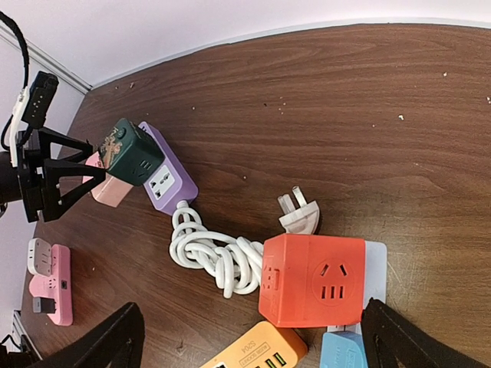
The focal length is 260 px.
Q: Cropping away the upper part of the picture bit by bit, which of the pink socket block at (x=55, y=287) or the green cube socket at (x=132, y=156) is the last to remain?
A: the pink socket block
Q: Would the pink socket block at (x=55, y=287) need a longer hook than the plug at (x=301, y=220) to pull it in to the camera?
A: yes
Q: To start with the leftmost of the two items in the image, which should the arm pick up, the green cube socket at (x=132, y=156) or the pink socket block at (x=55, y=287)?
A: the pink socket block
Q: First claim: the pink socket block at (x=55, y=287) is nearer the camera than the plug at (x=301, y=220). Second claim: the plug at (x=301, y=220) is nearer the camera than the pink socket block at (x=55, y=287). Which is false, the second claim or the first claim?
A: the first claim
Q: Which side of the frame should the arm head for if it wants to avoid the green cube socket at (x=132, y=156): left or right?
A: right
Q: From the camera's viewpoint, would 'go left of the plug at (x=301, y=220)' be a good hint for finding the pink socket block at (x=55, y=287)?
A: yes
